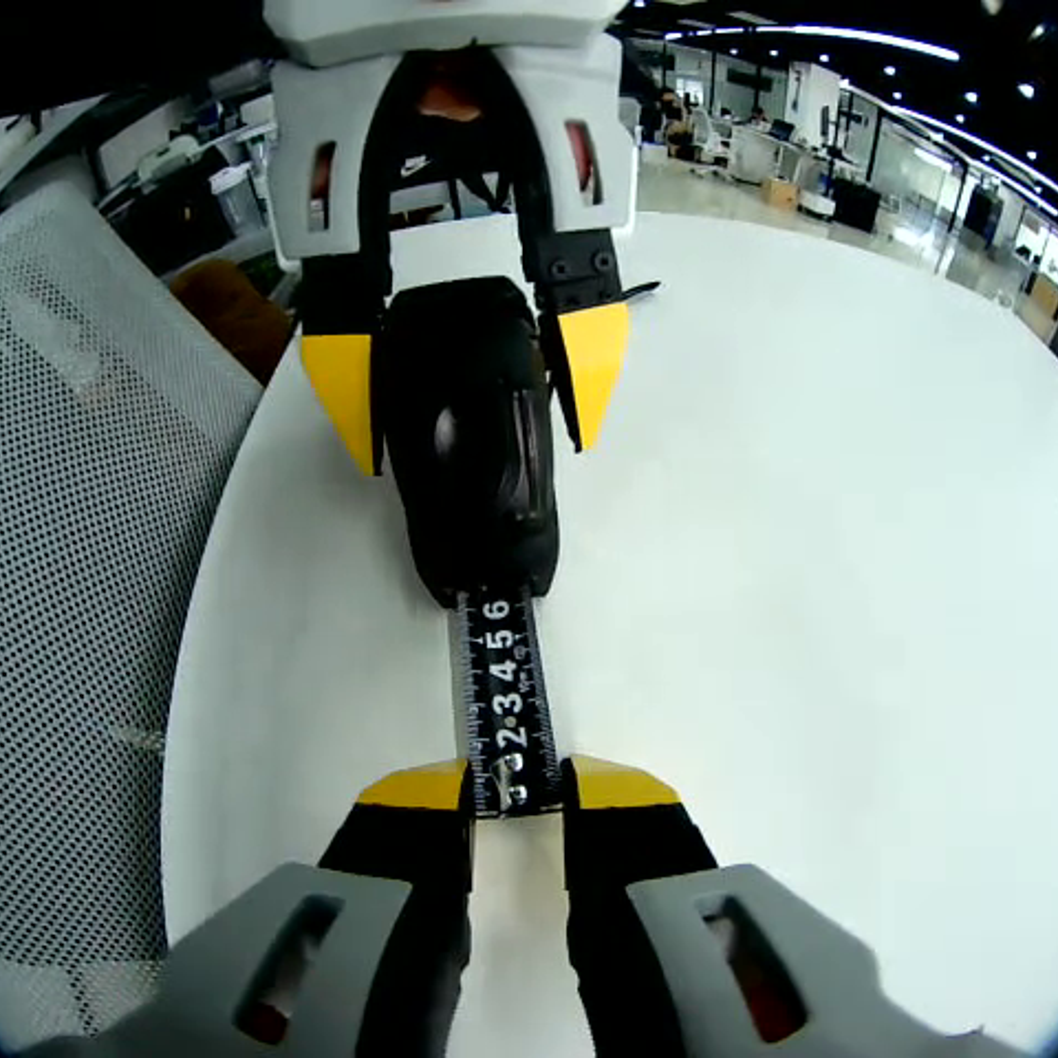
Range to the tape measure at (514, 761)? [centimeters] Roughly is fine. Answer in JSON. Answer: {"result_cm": 11}
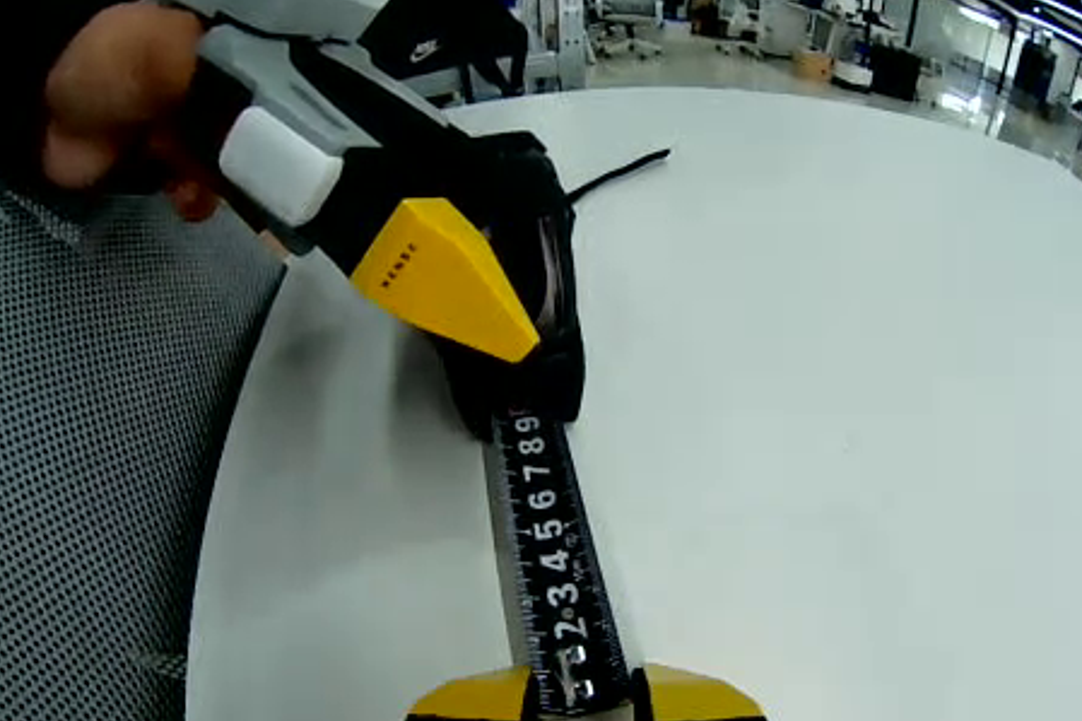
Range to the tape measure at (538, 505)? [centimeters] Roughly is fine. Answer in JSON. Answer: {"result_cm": 14}
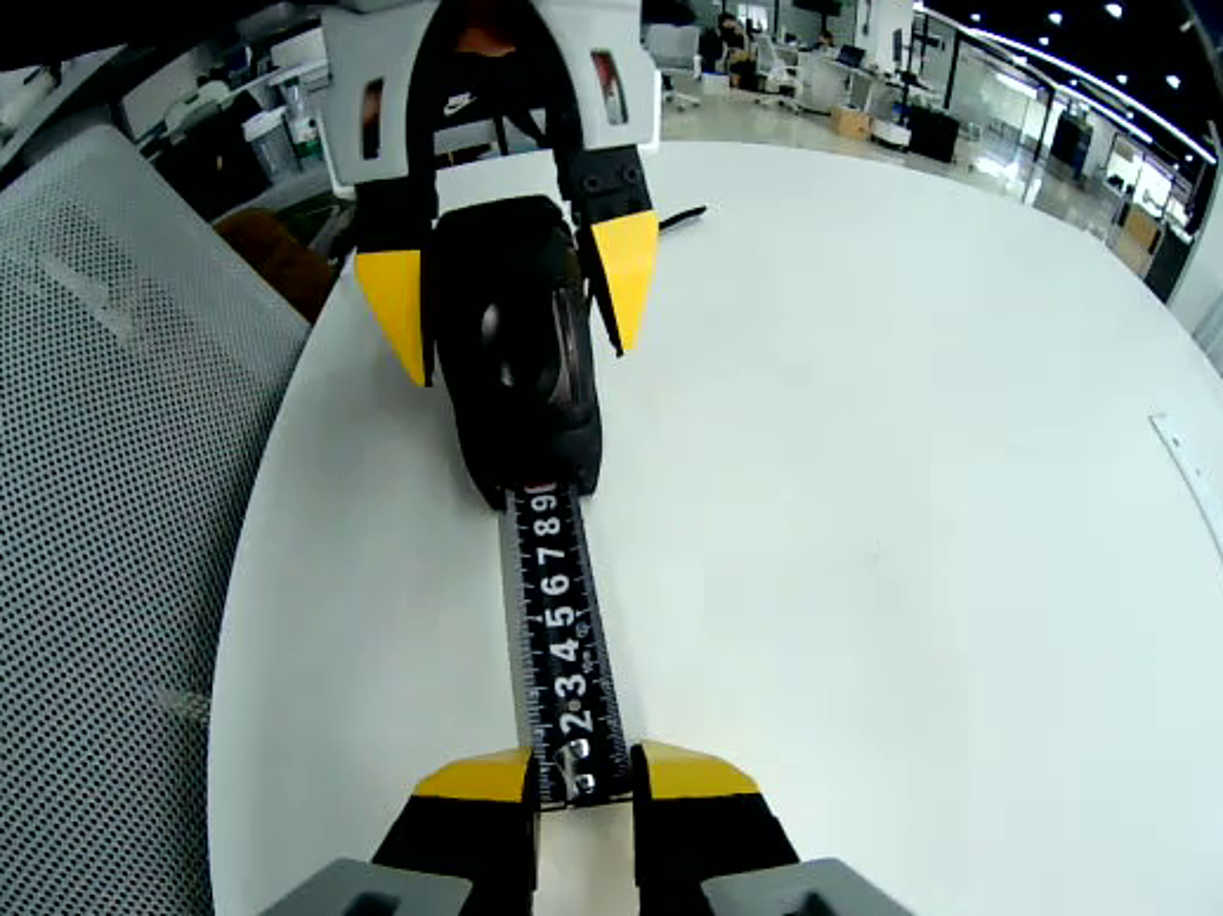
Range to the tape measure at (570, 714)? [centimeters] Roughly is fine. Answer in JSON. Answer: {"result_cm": 12}
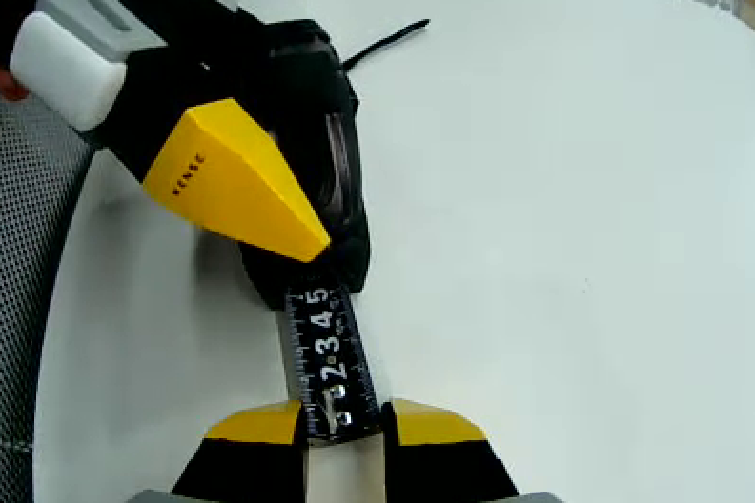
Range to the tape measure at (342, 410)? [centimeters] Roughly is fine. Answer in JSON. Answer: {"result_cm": 11}
